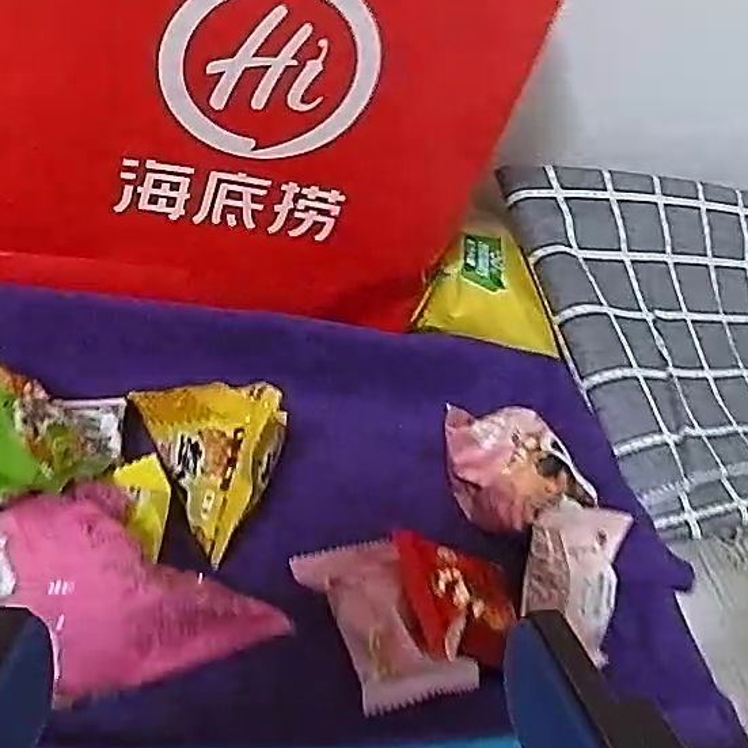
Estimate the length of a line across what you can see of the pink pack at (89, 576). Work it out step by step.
Actual span ≈ 6.1 cm
Edges: (60, 494), (129, 688)
Apparent span = √((129 − 60)² + (688 − 494)²) = 206 px
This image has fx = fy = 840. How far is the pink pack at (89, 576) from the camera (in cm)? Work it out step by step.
Depth = focal length × actual span / apparent span = 840 × 6.1 / 206 = 24.9 cm
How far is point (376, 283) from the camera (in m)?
0.386
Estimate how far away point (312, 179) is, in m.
0.336
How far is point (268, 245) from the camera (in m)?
0.358
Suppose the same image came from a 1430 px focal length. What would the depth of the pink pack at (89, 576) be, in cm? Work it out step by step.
Depth = focal length × actual span / apparent span = 1430 × 6.1 / 206 = 42.3 cm
